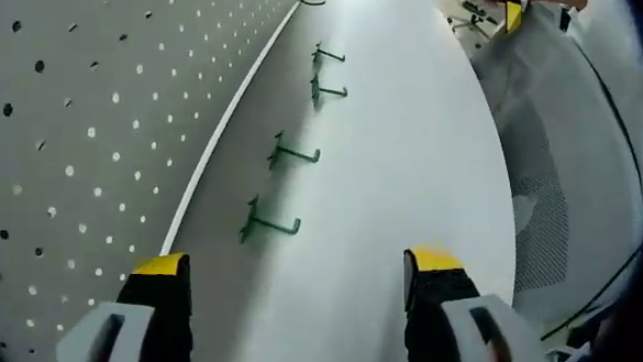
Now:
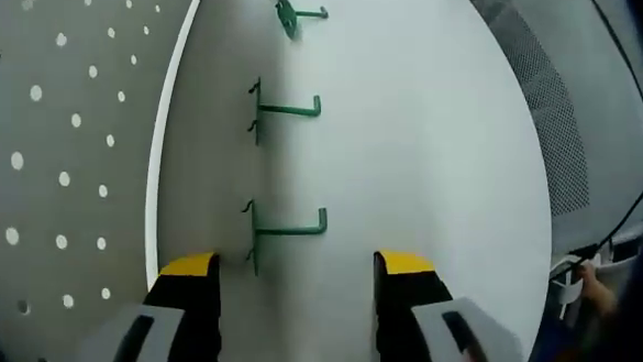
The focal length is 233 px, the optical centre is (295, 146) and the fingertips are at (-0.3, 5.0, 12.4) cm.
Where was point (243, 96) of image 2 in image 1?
[270, 138]
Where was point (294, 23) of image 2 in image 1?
[317, 98]
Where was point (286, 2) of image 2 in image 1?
[316, 80]
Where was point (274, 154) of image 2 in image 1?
[279, 178]
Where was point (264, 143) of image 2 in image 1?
[274, 170]
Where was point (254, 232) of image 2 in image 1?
[250, 218]
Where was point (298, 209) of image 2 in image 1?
[284, 214]
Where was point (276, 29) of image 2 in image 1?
[307, 98]
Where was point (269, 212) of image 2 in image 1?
[264, 210]
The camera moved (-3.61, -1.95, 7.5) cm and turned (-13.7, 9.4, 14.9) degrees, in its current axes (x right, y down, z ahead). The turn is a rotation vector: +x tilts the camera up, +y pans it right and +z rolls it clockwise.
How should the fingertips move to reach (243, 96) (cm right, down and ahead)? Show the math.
Same point in image 1: (270, 138)
Lens distortion: too large to triangulate
Depth by eye ≈ 15.4 cm
Right of the camera ≈ -3.6 cm
Down from the camera ≈ -3.5 cm
From the fingertips = (right, down, depth) - fingertips = (-3.6, -3.5, 15.4) - (-0.3, 5.0, 12.4) = (-3.3, -8.5, 3.0) cm
Between the fingers? no
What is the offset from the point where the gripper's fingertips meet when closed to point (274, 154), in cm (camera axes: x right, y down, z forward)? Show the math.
Same point in image 1: (279, 178)
Lens distortion: small
Corrected for the turn = (279, 178) rotated by (13.7, -9.4, -14.9) degrees = (242, 131)
Disparity in x = 242 - 274 = -32 px
Pixels from centre = 242 - 295 = -53 px
Depth = (focal length * move right - pixels from centre * move ahead) / disparity = (233 * (-3.61) - (-53) * 7.5) / (-32) = (-841.13 - (-397.5)) / (-32) = -443.63 / (-32) = 13.9 cm
Right of the camera = (x - centre x) * depth / focal length = (274 - 295) * 13.9 / 233 = -1.3 cm
Down from the camera = (y - centre y) * depth / focal length = (154 - 146) * 13.9 / 233 = 0.5 cm
From the fingertips = (right, down, depth) - fingertips = (-1.3, 0.5, 13.9) - (-0.3, 5.0, 12.4) = (-1.0, -4.5, 1.5) cm
Between the fingers? no
